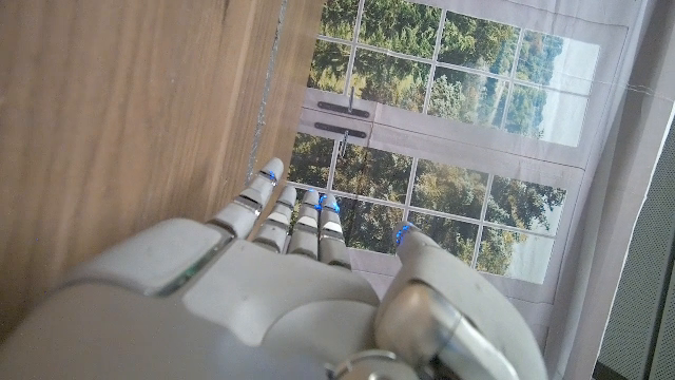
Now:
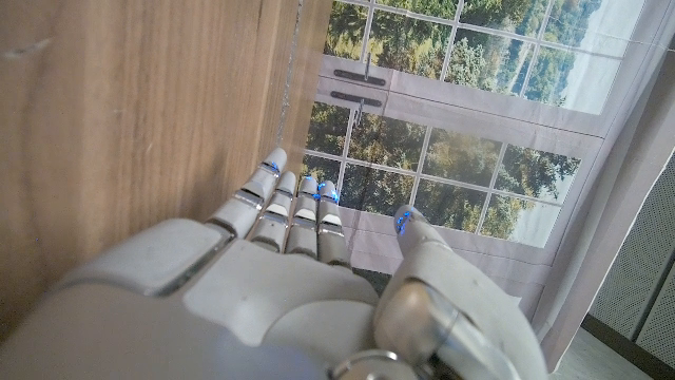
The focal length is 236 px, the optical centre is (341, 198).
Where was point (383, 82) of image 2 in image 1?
[367, 114]
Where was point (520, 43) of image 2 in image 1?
[495, 81]
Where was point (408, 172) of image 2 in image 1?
[396, 204]
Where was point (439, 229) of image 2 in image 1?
hidden
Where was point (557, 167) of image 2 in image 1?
[544, 198]
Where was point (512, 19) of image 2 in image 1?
[485, 60]
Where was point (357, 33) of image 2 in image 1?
[340, 68]
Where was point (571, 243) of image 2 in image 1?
[569, 277]
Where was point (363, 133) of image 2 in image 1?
[348, 164]
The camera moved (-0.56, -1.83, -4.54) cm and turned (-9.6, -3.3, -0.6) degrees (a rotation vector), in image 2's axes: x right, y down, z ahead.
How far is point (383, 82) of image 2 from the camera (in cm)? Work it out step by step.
Match in image 1: (367, 114)
Lens distortion: small, but non-square pixels can throw off triangulation
Depth by eye ≈ 56.4 cm
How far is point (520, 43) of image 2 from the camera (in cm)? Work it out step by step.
Match in image 1: (495, 81)
Lens distortion: small, but non-square pixels can throw off triangulation
Depth by eye ≈ 54.2 cm
